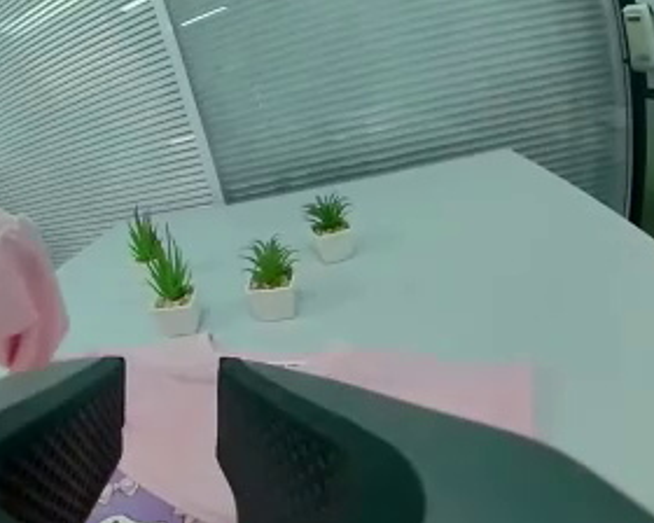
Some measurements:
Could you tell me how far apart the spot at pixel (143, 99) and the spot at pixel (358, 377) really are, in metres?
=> 0.837
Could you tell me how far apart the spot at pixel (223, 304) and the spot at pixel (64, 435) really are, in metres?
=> 0.395
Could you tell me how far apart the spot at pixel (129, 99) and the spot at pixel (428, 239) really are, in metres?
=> 0.790
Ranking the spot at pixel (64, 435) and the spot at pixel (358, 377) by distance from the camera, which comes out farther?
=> spot at pixel (358, 377)
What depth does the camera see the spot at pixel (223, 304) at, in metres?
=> 0.457
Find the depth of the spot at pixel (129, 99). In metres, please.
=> 0.763
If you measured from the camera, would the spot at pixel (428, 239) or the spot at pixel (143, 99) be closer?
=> spot at pixel (428, 239)
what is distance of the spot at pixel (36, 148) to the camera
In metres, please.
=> 0.815
